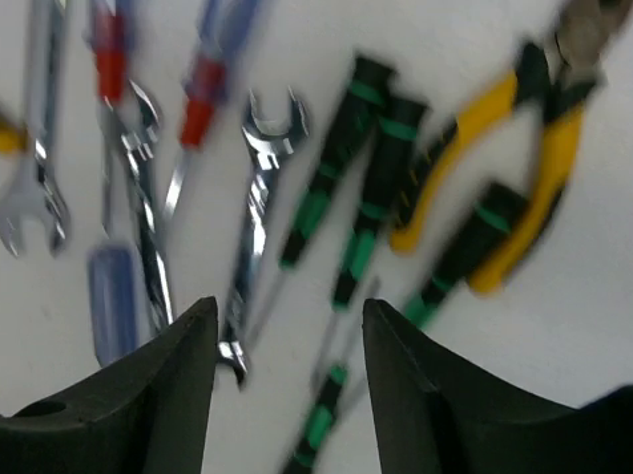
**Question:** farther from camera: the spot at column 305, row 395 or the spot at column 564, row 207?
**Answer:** spot at column 305, row 395

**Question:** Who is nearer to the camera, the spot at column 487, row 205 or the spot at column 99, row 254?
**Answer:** spot at column 487, row 205

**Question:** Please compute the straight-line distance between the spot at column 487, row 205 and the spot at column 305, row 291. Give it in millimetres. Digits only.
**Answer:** 89

